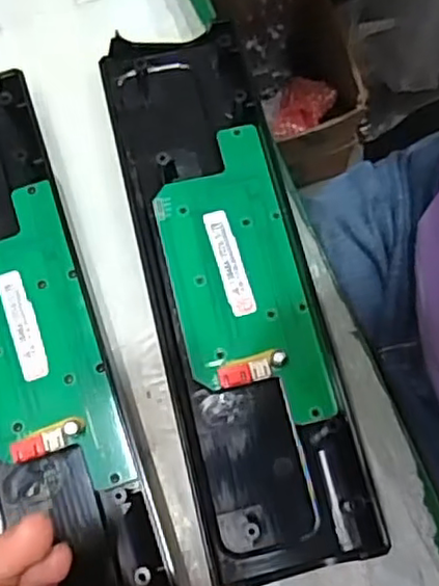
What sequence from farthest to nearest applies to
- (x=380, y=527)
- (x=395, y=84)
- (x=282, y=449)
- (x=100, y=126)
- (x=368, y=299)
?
(x=395, y=84)
(x=368, y=299)
(x=100, y=126)
(x=282, y=449)
(x=380, y=527)

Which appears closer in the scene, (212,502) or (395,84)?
(212,502)

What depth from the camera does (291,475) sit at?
27.1cm

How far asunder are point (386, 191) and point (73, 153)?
24.8 cm

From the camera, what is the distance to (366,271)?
46.3cm

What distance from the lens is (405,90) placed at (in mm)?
1118

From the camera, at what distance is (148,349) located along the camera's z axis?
292 millimetres

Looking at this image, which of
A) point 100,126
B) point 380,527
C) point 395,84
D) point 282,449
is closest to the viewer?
point 380,527

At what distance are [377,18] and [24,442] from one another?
3.028ft

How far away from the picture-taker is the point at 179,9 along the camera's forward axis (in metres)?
0.351

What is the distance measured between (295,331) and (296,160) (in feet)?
2.749

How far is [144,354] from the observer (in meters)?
0.292

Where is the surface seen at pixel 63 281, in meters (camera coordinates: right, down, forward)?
(-0.068, -0.005, 0.295)

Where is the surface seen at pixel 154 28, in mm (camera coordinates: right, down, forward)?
(-33, -133, 344)

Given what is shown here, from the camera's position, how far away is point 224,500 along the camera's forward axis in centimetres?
26.9

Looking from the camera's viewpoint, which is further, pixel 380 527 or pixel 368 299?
pixel 368 299

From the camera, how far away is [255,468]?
273mm

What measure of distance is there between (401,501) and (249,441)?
6.7cm

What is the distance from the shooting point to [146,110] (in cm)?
32.8

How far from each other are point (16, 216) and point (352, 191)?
0.944 ft

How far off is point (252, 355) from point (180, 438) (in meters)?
0.046

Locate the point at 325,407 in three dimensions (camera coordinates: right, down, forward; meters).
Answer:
(0.043, 0.047, 0.272)

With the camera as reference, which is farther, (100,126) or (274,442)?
(100,126)
